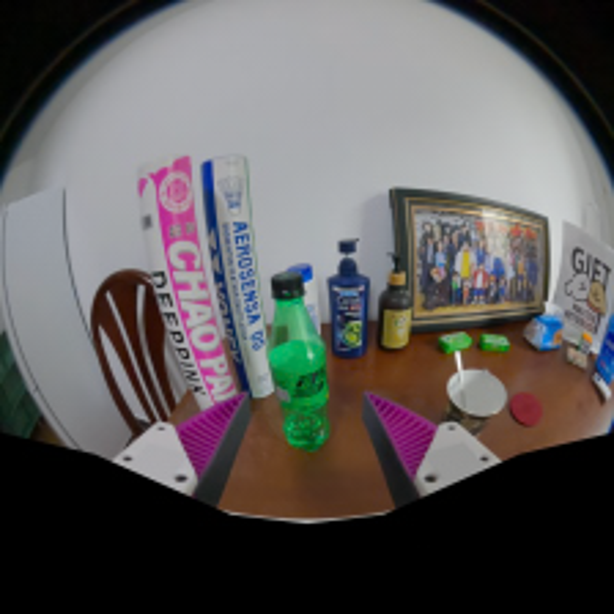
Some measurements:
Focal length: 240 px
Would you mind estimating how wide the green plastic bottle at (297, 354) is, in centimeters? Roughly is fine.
6cm
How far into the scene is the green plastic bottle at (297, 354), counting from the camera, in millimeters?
231mm
